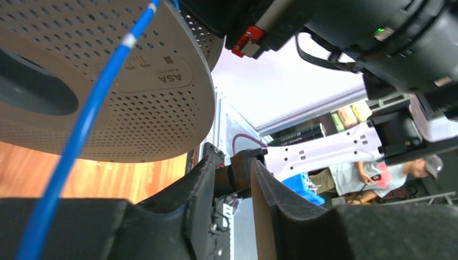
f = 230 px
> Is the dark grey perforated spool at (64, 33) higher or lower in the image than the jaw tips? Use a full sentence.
The dark grey perforated spool at (64, 33) is higher in the image.
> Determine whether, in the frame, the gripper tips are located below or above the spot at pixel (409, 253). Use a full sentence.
In the frame, the gripper tips are above the spot at pixel (409, 253).
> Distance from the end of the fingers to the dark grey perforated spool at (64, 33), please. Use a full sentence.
The gap from the gripper tips to the dark grey perforated spool at (64, 33) is around 0.10 m.
